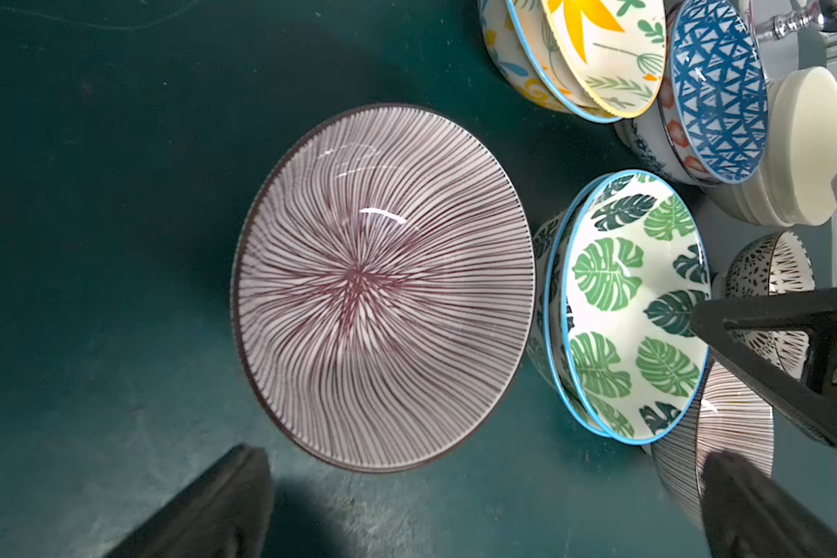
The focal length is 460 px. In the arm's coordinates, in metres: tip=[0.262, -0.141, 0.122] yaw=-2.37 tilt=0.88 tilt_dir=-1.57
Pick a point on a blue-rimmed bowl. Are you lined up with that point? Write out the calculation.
Blue-rimmed bowl: pixel (630, 285)
Going straight down, the gripper lands at: (339, 400)
Offset right in the image ≈ 0.178 m
Offset up in the image ≈ 0.034 m
Image right, in the arm's axes = (cos(yaw), sin(yaw)) = (cos(-2.37), sin(-2.37)) = (-0.717, -0.697)
Image up, in the arm's axes = (-sin(yaw), cos(yaw)) = (0.697, -0.717)
Move = offset right × image right + offset up × image up = 0.178 × (-0.717, -0.697) + 0.034 × (0.697, -0.717) = (-0.104, -0.148) m
Target = tip + move = (0.262, -0.141) + (-0.104, -0.148) = (0.158, -0.289) m
Distance to move = √((-0.104)² + (-0.148)²) = 0.181 m
Lined up (within 0.02 m)? 0.181 ≥ 0.02, so no
